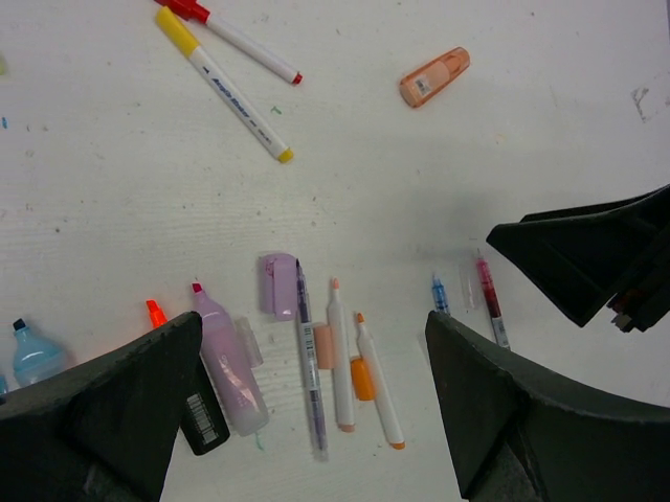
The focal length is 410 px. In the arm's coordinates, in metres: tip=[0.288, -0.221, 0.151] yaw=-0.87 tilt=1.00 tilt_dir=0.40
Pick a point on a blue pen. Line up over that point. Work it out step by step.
Blue pen: at (310, 370)
Spot straight below the gripper: (236, 306)
Gap right in the image ≈ 0.051 m
Gap up in the image ≈ -0.045 m
Image right, in the arm's axes = (cos(yaw), sin(yaw)) = (cos(-0.87), sin(-0.87)) = (0.645, -0.764)
Image up, in the arm's axes = (-sin(yaw), cos(yaw)) = (0.764, 0.645)
Move = gap right × image right + gap up × image up = 0.051 × (0.645, -0.764) + (-0.045) × (0.764, 0.645) = (-0.001, -0.068) m
New position = tip + move = (0.288, -0.221) + (-0.001, -0.068) = (0.287, -0.289) m
Length of the move = √((-0.001)² + (-0.068)²) = 0.068 m
Lined up to begin with (within 0.02 m)? 0.068 ≥ 0.02, so no
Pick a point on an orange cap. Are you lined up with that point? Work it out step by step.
Orange cap: at (363, 386)
Spot straight below the gripper: (236, 306)
Gap right in the image ≈ 0.095 m
Gap up in the image ≈ -0.060 m
Image right, in the arm's axes = (cos(yaw), sin(yaw)) = (cos(-0.87), sin(-0.87)) = (0.645, -0.764)
Image up, in the arm's axes = (-sin(yaw), cos(yaw)) = (0.764, 0.645)
Move = gap right × image right + gap up × image up = 0.095 × (0.645, -0.764) + (-0.060) × (0.764, 0.645) = (0.015, -0.111) m
New position = tip + move = (0.288, -0.221) + (0.015, -0.111) = (0.303, -0.332) m
Length of the move = √(0.015² + (-0.111)²) = 0.112 m
Lined up (within 0.02 m)? 0.112 ≥ 0.02, so no
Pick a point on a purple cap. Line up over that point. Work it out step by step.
Purple cap: at (277, 267)
Spot straight below the gripper: (236, 306)
Gap right in the image ≈ 0.023 m
Gap up in the image ≈ 0.027 m
Image right, in the arm's axes = (cos(yaw), sin(yaw)) = (cos(-0.87), sin(-0.87)) = (0.645, -0.764)
Image up, in the arm's axes = (-sin(yaw), cos(yaw)) = (0.764, 0.645)
Move = gap right × image right + gap up × image up = 0.023 × (0.645, -0.764) + 0.027 × (0.764, 0.645) = (0.035, 0.000) m
New position = tip + move = (0.288, -0.221) + (0.035, 0.000) = (0.323, -0.221) m
Length of the move = √(0.035² + 0.000²) = 0.035 m
Lined up to begin with (within 0.02 m)? 0.035 ≥ 0.02, so no
